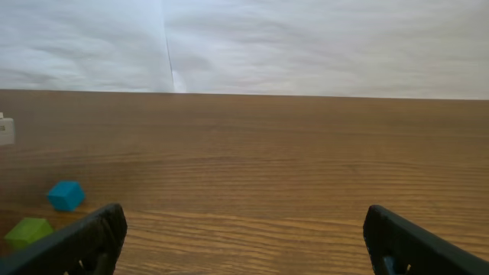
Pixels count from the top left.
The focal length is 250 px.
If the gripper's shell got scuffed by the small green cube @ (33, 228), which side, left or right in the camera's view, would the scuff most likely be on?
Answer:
Left.
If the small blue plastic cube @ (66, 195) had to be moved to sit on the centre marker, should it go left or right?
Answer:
Right.
